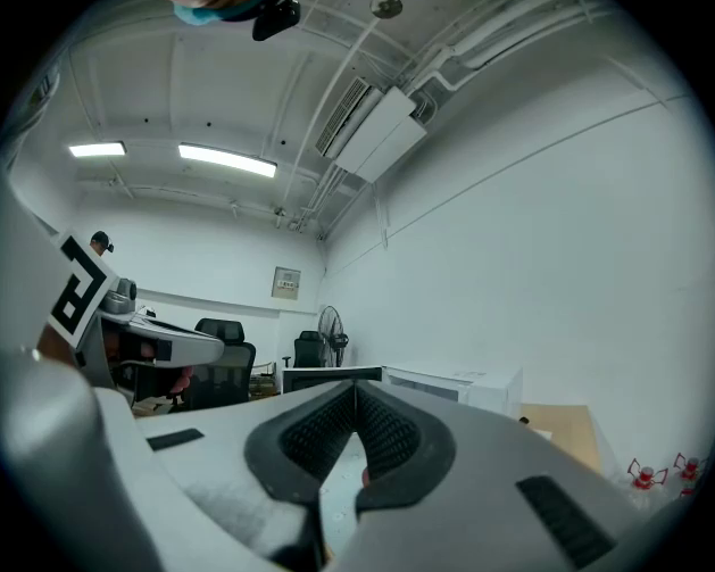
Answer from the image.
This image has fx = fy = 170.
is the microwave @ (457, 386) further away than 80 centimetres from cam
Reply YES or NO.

NO

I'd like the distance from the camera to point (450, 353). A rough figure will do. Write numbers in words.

One hundred centimetres

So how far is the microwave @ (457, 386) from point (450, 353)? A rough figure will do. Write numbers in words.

Seventy-six centimetres

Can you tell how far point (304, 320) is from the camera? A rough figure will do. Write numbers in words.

Two hundred eighty-seven centimetres

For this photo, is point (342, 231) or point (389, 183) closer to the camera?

Point (389, 183)

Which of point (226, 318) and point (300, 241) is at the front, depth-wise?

Point (226, 318)

